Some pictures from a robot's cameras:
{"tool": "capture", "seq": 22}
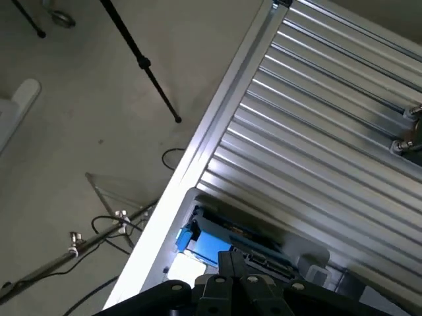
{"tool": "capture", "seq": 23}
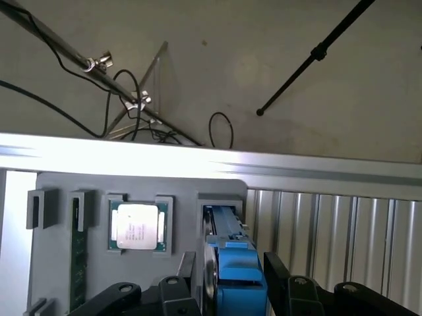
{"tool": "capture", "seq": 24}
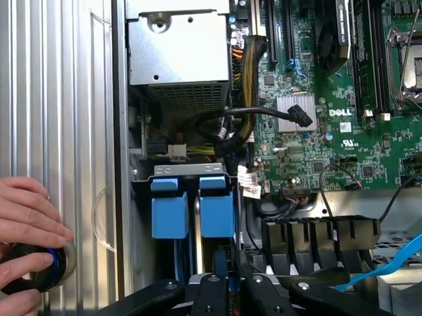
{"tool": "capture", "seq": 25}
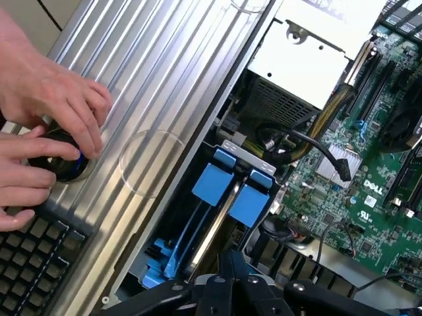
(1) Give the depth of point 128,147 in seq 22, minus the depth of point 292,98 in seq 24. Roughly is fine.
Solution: 36 inches
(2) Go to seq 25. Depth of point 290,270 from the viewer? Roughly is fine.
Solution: Approx. 10 inches
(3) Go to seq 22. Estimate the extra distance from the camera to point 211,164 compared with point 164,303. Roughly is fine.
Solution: Approx. 11 inches
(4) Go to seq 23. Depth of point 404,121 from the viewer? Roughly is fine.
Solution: Approx. 44 inches
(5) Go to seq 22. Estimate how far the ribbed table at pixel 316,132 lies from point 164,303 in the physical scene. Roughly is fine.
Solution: Approx. 13 inches
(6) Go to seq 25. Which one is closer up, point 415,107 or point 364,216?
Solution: Point 415,107
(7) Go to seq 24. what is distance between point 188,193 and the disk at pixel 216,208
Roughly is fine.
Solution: Approx. 1 inch
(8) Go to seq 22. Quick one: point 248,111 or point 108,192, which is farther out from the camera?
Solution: Point 108,192
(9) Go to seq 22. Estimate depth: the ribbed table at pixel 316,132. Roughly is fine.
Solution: Approx. 14 inches
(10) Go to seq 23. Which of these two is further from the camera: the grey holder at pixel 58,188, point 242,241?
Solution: The grey holder at pixel 58,188
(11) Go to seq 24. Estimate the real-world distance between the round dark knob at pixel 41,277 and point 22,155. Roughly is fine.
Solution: Approx. 6 inches
